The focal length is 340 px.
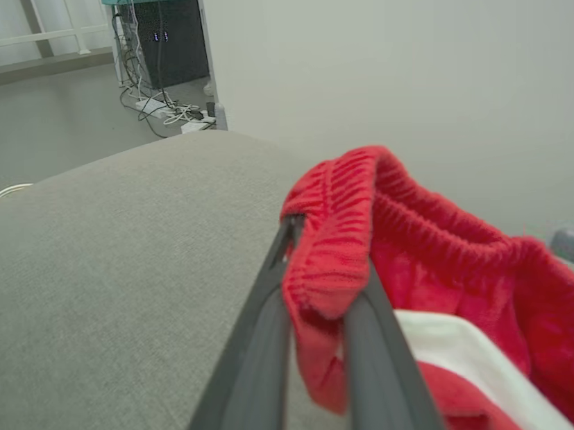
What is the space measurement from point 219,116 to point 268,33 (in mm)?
392

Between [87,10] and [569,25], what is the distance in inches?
97.77

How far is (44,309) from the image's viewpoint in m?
0.28

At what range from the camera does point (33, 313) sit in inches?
11.12

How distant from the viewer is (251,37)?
2.917 ft

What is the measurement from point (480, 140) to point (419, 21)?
233 mm

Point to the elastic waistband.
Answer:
(357, 183)

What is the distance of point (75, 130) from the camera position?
67.90 inches

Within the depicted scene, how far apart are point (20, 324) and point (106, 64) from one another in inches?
95.43

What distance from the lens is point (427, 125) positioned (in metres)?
0.63

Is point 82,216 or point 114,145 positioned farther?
point 114,145

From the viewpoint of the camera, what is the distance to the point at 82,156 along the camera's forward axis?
1.56 m

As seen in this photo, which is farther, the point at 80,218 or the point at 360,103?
the point at 360,103

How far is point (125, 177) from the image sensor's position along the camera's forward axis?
46.0 centimetres

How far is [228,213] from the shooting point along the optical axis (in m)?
0.38

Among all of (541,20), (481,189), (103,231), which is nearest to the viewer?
(103,231)

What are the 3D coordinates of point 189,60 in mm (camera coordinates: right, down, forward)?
(-550, -874, 1955)

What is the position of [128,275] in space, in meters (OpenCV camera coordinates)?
(-0.134, 0.051, 0.306)
